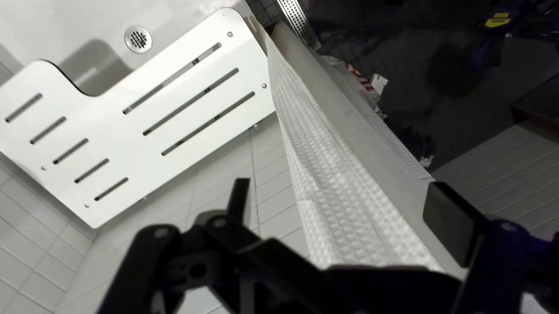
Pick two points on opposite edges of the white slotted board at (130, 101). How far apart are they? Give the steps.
Physical size: about 89.1 cm
Endpoints: (25, 170), (246, 26)
Apparent size = sqrt((246 - 25)^2 + (170 - 26)^2) = 264 px
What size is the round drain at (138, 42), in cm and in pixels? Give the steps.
Physical size: about 11.2 cm
Endpoints: (138, 26), (138, 53)
Apparent size = 53 - 26 = 27 px
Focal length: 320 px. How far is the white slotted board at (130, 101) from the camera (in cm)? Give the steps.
Distance = focal length * physical size / apparent size = 320 * 89.1 / 264 = 108.0 cm
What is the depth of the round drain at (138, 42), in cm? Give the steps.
Distance = focal length * physical size / apparent size = 320 * 11.2 / 27 = 132.7 cm
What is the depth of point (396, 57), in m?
1.58
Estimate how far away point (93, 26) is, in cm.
134.8
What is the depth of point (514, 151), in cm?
172.9
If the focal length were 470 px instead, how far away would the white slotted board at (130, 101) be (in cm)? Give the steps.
Distance = focal length * physical size / apparent size = 470 * 89.1 / 264 = 158.6 cm
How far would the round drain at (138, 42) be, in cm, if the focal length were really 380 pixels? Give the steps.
Distance = focal length * physical size / apparent size = 380 * 11.2 / 27 = 157.6 cm
